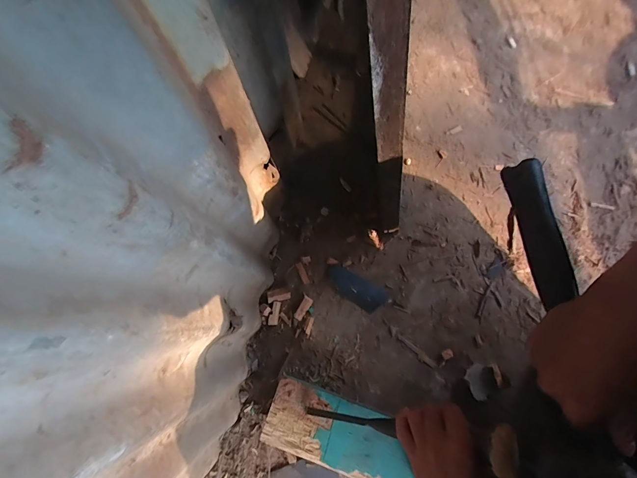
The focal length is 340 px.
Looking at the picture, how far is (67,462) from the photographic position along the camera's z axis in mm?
180

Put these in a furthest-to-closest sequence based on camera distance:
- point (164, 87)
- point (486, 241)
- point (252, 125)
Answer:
1. point (486, 241)
2. point (252, 125)
3. point (164, 87)

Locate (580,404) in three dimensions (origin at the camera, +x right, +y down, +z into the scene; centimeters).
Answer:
(21.0, 13.3, 27.1)

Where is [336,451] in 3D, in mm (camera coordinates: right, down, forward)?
(27, 306, 486)

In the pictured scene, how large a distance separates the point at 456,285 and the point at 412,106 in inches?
15.03

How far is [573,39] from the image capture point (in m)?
0.770

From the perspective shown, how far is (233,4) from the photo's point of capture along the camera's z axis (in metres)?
0.307

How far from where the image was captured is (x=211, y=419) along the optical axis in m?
0.451

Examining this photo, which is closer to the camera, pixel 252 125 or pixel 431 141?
pixel 252 125

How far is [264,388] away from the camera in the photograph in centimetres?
57.8

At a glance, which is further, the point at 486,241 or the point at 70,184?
the point at 486,241

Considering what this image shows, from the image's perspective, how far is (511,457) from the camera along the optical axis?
12.90 inches

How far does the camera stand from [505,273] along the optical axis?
602 mm

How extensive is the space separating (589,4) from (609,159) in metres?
0.406

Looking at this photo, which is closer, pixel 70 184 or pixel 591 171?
pixel 70 184

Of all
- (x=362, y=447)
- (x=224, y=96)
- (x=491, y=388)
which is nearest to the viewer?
(x=224, y=96)

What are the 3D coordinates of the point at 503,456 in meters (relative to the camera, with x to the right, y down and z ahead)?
(0.180, 0.210, 0.327)

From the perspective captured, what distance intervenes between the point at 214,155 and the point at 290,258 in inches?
13.65

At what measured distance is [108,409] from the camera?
0.720ft

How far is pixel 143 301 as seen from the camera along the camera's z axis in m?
0.231

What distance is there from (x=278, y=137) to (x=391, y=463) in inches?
20.94

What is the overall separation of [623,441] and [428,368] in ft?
0.970

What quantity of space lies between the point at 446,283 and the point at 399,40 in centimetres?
46.2
